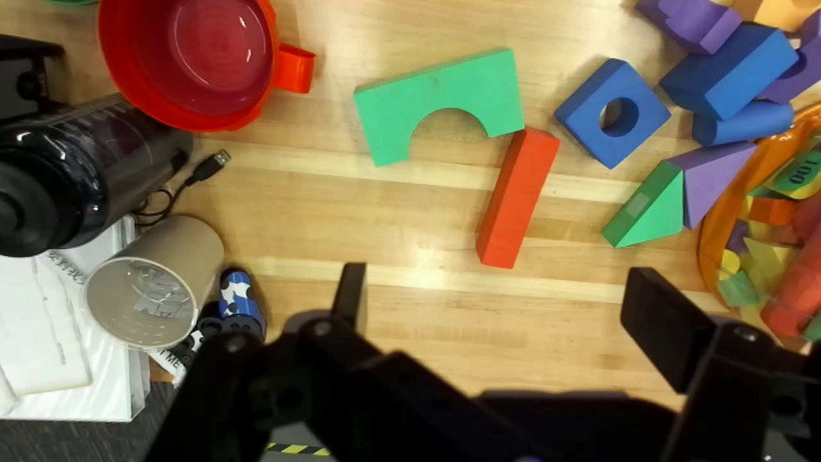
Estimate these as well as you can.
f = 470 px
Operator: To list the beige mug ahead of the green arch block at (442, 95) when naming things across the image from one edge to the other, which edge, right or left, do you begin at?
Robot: Left.
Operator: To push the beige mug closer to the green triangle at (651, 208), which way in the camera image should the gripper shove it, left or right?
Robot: Right.
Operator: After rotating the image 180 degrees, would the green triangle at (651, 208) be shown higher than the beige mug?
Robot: No.
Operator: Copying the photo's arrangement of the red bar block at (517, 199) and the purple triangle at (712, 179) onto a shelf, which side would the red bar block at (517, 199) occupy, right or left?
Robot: Left.
